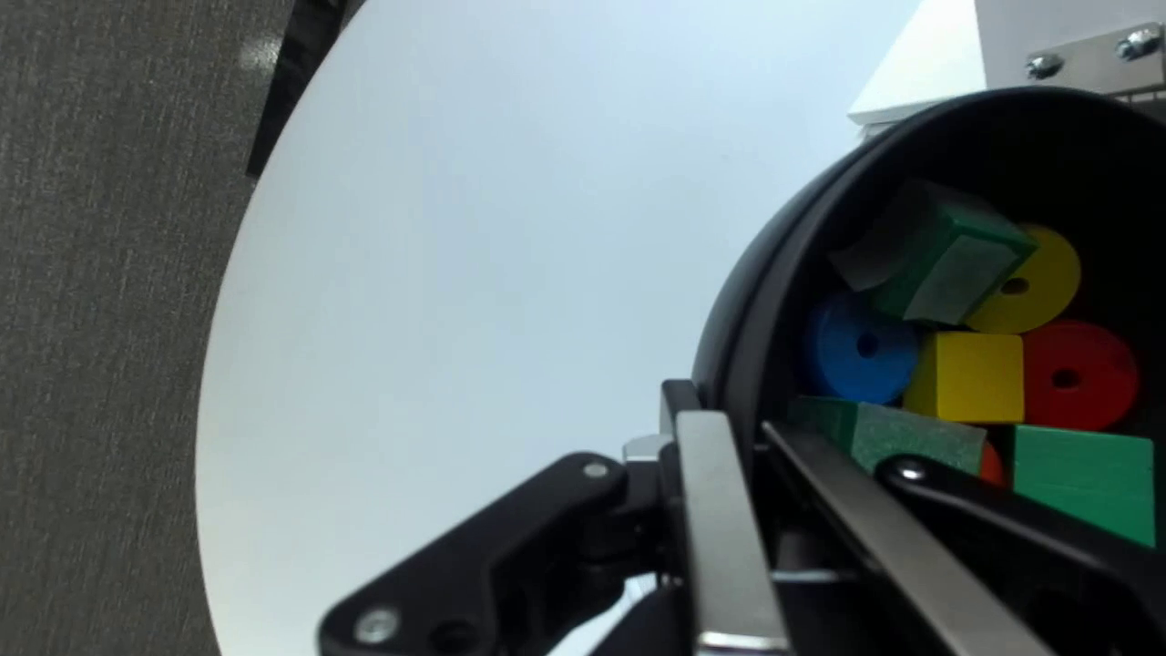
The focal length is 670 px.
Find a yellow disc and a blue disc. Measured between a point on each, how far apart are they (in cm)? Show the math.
Yellow disc: pixel (1030, 299), depth ≈ 18.2 cm
Blue disc: pixel (860, 343), depth ≈ 18.6 cm
Difference in the image plane ≈ 4.6 cm
Depth difference = 18.6 - 18.2 = 0.4 cm
Straight-line distance = √(difference in the image plane² + depth difference²) = √(4.6² + 0.4²) = 4.6 cm
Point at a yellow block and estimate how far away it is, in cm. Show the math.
Position in the image: (966, 388)
Opposite edges: (962, 421), (968, 333)
Size in the image = √((968 - 962)² + (421 - 333)²) = 88 px
True size ≈ 2.4 cm
Depth = focal length × true size / size in the image = 670 × 2.4 / 88 = 18.3 cm
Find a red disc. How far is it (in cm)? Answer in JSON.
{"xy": [1079, 361], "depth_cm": 18.5}
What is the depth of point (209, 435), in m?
0.397
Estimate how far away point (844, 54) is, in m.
0.394
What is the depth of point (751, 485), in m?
0.137
